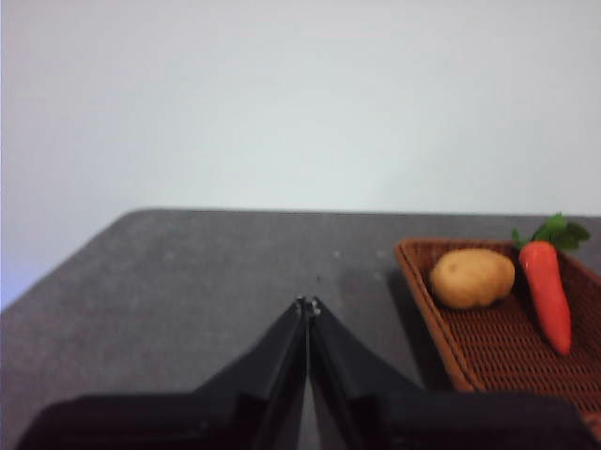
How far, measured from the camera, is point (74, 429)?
52mm

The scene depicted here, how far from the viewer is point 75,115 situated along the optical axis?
713 millimetres

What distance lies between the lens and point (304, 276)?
553 mm

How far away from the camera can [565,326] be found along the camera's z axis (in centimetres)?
39.9

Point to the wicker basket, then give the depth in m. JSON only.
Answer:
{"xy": [488, 352], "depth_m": 0.396}

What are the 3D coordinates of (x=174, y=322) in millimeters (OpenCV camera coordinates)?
(-139, 102, 445)

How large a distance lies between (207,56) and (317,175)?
268 millimetres

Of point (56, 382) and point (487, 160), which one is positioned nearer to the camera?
point (56, 382)

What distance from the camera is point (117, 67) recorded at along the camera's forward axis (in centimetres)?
68.7

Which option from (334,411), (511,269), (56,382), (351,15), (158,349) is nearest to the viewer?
(334,411)

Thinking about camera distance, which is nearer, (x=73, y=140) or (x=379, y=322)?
(x=379, y=322)

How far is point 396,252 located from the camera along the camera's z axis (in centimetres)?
48.1

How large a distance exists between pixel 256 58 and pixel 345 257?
35.2 cm

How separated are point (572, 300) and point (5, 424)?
52.0cm

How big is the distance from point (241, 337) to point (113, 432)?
0.385 metres

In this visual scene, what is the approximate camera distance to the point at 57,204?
0.772 meters

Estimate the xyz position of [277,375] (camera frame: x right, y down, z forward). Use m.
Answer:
(-0.006, 0.030, 0.085)

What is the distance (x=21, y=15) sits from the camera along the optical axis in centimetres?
65.1
